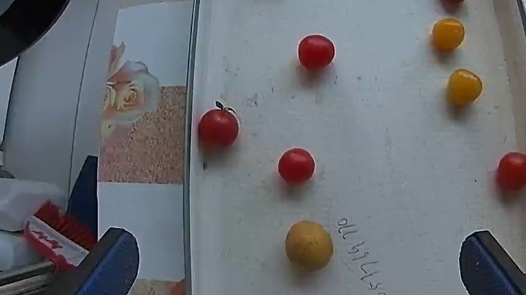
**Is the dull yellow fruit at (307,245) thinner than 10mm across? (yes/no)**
No.

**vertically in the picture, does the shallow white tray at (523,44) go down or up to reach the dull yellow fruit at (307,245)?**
down

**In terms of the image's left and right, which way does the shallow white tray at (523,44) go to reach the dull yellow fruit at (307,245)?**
left

